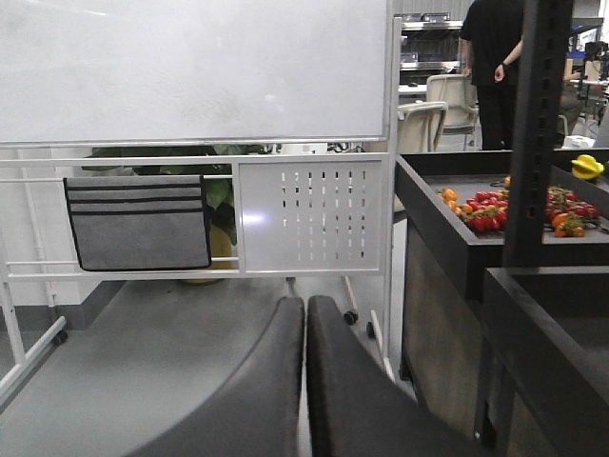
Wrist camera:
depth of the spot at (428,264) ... 1.21 m
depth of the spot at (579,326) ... 0.67 m
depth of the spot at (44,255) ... 1.82 m
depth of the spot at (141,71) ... 1.28 m
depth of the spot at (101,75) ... 1.29 m
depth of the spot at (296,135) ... 1.34 m
